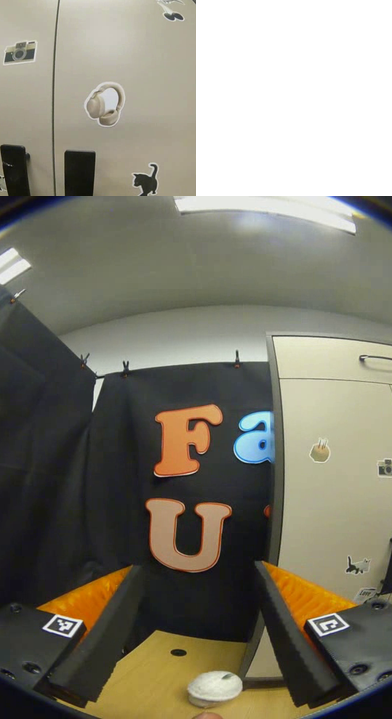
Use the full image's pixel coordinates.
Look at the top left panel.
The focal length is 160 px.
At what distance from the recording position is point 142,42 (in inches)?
7.61

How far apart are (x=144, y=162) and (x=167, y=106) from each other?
0.274 ft

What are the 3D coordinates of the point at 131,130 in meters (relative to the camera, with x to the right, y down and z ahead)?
(0.040, 0.041, 0.177)

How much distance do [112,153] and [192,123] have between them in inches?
4.69

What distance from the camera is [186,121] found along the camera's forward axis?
7.09 inches

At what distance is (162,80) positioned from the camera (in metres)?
0.186

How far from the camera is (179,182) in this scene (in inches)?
6.67

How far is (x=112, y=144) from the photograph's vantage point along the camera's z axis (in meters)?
0.175

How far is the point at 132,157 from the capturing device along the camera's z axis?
0.568ft

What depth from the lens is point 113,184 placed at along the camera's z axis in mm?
168

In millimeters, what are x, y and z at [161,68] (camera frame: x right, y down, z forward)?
(82, -46, 188)

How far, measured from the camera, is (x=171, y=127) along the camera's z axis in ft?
0.586

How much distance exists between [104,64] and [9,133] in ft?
0.520

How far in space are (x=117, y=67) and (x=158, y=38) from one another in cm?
8.4
